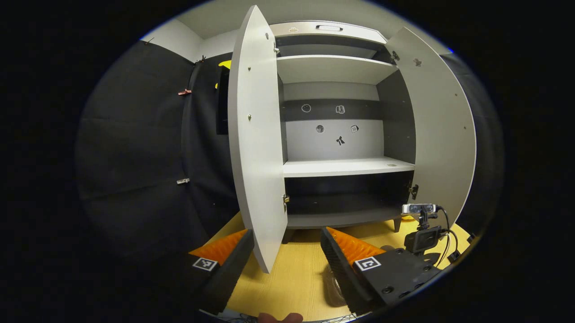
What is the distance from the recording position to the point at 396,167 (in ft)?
1.22

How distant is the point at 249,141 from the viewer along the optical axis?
0.19 meters

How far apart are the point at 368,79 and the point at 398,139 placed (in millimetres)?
357

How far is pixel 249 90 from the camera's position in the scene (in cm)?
18.7

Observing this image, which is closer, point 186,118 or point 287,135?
point 287,135

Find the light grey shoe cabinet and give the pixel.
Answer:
(343, 167)

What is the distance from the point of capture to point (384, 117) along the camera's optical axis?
0.55 m

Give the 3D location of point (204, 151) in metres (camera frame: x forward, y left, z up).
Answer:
(0.901, 0.592, 0.099)

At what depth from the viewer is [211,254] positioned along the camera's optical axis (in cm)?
8.2

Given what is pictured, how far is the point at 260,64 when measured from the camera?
230 mm

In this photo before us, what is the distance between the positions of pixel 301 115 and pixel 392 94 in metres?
0.46

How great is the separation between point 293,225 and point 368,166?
33.9 cm

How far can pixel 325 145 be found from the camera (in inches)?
25.92

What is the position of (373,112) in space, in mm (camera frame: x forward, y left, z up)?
(587, -438, 291)

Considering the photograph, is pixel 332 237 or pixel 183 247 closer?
pixel 332 237

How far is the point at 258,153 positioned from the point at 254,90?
12.3 centimetres

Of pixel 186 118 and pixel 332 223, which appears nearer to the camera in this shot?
pixel 332 223

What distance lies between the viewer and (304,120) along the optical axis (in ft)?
2.13
